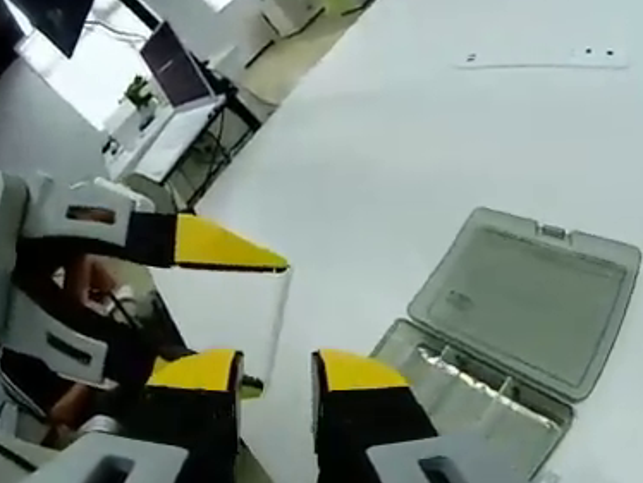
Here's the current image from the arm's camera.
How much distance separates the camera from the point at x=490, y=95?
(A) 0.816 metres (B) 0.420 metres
(B) 0.420 metres
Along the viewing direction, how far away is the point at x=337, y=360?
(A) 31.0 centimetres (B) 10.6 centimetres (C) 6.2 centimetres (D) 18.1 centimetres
(B) 10.6 centimetres
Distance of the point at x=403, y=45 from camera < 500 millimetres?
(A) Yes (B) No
(B) No
